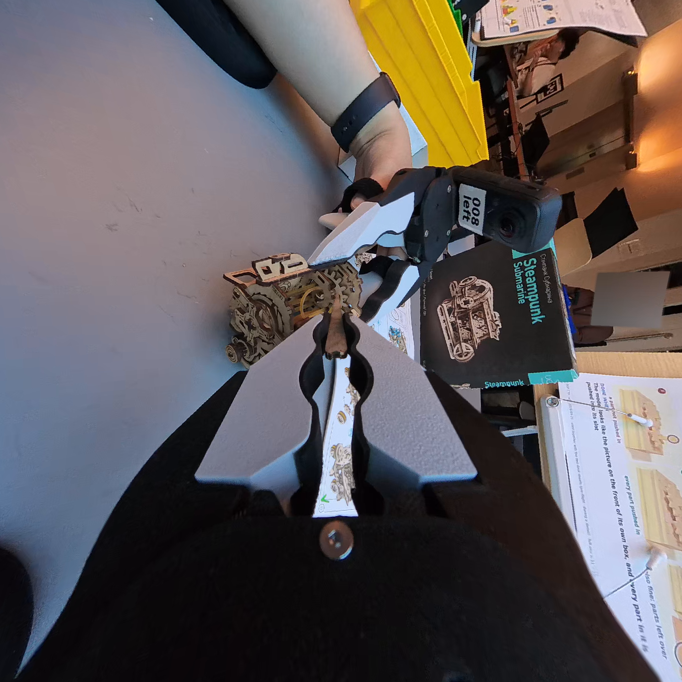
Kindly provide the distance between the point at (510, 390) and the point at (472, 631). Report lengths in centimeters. Around 196.9cm
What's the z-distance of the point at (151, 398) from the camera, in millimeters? Around 166mm
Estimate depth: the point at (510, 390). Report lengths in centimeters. Around 171.8cm
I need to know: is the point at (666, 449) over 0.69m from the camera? No
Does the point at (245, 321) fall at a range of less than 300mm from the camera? Yes
